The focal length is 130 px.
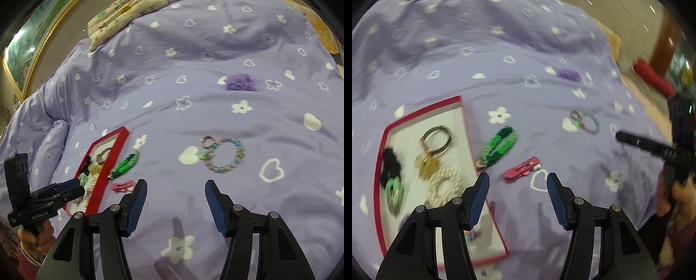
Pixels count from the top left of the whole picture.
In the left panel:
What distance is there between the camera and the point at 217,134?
0.23m

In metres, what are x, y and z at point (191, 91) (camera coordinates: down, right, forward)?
(-0.160, 0.048, 0.352)

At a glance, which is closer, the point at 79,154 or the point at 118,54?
the point at 118,54

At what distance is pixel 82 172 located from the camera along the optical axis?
367 millimetres

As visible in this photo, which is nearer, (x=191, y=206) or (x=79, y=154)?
(x=191, y=206)

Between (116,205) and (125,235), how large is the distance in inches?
0.90

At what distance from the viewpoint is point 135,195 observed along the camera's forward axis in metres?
0.09

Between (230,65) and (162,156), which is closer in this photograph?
(162,156)

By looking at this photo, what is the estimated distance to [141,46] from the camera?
0.43 m

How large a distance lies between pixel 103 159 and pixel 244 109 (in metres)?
0.41

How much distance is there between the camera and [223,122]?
23.6cm

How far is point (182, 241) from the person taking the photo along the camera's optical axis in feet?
0.44

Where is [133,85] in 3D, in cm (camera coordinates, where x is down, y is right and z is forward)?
(-27.1, -17.7, 50.6)

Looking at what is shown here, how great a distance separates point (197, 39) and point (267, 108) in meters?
0.36

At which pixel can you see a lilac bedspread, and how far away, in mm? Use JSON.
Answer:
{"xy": [193, 112], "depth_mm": 292}

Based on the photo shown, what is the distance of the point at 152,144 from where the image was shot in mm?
294

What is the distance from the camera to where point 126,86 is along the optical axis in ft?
1.69

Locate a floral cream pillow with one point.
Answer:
(120,16)

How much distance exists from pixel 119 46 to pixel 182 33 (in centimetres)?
29.3
